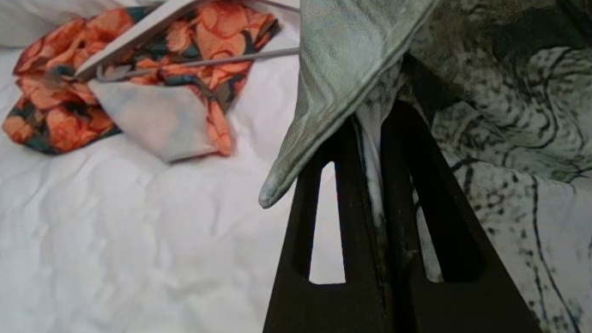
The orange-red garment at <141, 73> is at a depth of seventy-seven centimetres.
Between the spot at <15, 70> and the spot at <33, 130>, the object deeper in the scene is the spot at <15, 70>.
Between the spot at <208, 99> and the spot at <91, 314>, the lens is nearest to the spot at <91, 314>.
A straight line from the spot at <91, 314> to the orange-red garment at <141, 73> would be thirty-six centimetres long.
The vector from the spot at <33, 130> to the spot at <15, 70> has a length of twenty centimetres.
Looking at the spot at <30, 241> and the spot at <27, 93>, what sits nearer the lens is the spot at <30, 241>.
